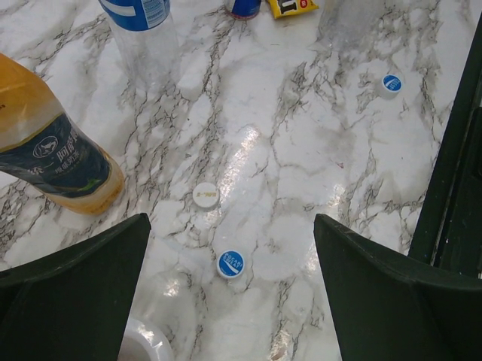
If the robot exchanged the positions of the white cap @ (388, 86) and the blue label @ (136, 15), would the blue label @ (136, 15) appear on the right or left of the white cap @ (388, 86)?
Right.
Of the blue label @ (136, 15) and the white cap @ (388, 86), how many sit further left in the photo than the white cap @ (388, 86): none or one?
One.
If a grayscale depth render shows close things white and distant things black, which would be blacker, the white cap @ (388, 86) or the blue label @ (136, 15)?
The white cap.
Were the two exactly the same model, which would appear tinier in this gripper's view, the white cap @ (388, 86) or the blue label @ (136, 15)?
The white cap.
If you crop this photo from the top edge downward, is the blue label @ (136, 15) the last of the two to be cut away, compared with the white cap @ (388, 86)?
No.
